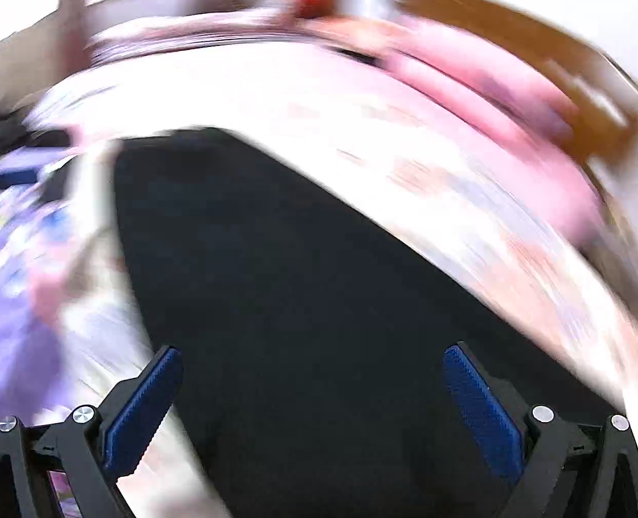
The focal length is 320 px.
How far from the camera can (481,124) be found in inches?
34.52

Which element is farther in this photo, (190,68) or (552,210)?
(190,68)

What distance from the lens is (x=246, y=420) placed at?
156mm

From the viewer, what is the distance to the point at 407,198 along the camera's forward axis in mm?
335

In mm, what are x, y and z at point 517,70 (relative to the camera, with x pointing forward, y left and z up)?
(718, -629, 596)

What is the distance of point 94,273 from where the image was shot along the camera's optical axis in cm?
20.2

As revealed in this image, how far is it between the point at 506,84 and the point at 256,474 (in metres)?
1.104

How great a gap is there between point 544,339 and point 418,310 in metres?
0.138

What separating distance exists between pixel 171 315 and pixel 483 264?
0.910 feet

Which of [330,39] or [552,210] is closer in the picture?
[552,210]

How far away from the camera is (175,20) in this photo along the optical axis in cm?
185.0

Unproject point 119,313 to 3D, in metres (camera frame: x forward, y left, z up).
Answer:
(0.185, 0.138, -0.038)

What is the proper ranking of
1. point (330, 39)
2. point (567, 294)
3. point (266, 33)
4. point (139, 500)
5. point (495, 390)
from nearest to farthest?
1. point (495, 390)
2. point (139, 500)
3. point (567, 294)
4. point (330, 39)
5. point (266, 33)

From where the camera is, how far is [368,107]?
0.496 meters

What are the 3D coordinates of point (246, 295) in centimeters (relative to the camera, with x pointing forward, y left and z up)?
(21.1, 5.0, -2.5)

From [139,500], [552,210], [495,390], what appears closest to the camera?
[495,390]

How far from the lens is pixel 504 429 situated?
61 mm

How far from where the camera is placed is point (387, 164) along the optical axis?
1.252 feet

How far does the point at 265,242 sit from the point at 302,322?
0.076m

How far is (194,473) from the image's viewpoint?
0.130m

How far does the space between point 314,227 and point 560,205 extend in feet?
2.608

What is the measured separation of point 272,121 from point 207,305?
0.308 meters
